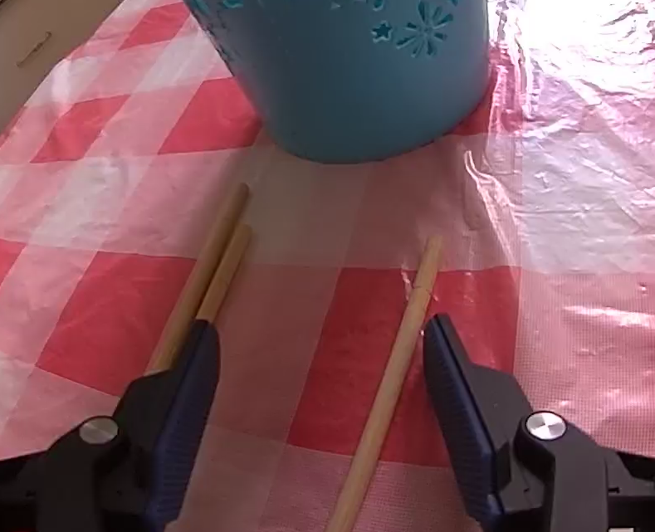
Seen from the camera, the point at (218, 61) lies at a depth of 0.265 metres.
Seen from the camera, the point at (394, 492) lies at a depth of 0.112 metres.
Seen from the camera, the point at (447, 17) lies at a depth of 0.142 metres.
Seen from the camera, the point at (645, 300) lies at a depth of 0.116 metres.
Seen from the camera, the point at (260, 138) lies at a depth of 0.210 metres.
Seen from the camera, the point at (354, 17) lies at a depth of 0.131 metres.
